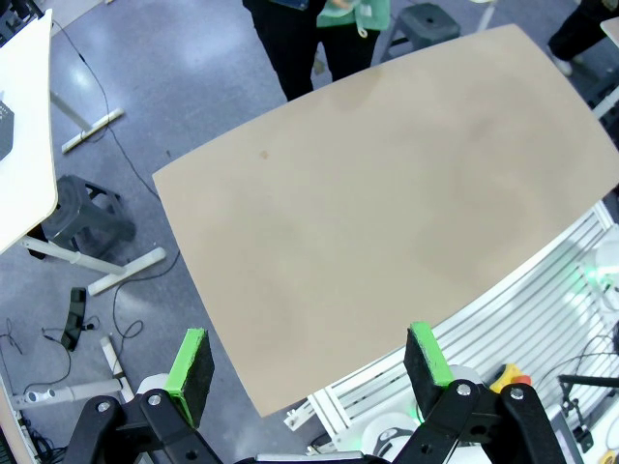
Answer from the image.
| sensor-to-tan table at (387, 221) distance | 718 millimeters |
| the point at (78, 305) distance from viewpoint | 1576 millimeters |
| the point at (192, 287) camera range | 1618 millimeters |
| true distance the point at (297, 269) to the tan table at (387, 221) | 210 millimeters |
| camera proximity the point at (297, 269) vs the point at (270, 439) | the point at (297, 269) |
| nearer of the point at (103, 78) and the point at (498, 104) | the point at (498, 104) |
